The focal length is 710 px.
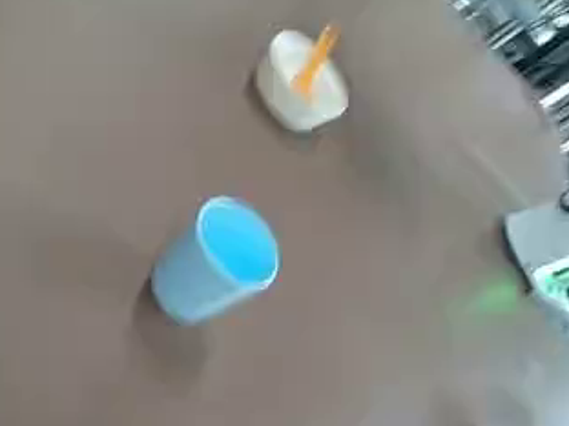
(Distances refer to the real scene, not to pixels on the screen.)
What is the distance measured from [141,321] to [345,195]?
0.387 m

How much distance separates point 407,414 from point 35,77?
485 millimetres

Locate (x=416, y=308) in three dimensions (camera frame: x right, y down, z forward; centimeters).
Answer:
(15.3, 11.4, 84.7)

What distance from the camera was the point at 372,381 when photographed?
2.333 feet

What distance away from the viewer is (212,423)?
0.538 m

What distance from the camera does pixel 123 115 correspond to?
658 millimetres

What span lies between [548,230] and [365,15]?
0.456 meters

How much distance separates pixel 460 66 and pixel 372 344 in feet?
2.779

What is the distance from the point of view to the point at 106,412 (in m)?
0.475

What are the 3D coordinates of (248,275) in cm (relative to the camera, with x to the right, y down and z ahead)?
(-2.9, 5.0, 56.0)

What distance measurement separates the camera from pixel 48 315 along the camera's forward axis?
48.4 centimetres

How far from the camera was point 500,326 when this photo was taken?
3.191 ft

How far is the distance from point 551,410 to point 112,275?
2.181 feet

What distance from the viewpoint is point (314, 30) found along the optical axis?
3.476 ft

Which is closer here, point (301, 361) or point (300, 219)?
point (301, 361)

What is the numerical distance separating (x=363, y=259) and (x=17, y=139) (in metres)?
0.421

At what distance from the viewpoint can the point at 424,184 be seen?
1.044 m

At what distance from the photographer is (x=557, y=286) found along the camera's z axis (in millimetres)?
1104

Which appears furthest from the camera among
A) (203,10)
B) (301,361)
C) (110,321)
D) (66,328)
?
(203,10)

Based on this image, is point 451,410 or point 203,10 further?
point 203,10

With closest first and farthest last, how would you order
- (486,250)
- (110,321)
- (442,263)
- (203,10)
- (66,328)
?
(66,328), (110,321), (203,10), (442,263), (486,250)

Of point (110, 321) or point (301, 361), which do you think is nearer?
point (110, 321)

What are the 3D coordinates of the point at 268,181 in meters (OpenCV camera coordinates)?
(-0.018, -0.033, 0.771)
